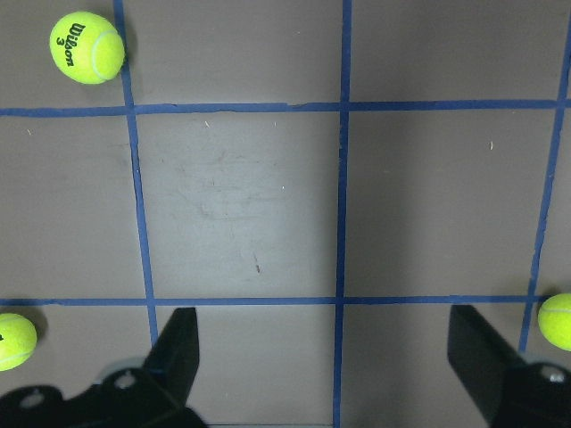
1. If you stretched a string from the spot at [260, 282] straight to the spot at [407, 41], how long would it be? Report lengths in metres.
Approximately 0.321 metres.
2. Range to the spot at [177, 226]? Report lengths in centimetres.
Somewhere near 49.6 centimetres.
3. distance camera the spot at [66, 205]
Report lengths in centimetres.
Looks like 49.0 centimetres.
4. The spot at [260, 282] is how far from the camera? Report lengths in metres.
Looks like 0.515 metres.
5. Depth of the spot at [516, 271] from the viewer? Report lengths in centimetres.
Looks like 51.0 centimetres.
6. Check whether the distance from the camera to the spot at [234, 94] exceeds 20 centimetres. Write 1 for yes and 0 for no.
1
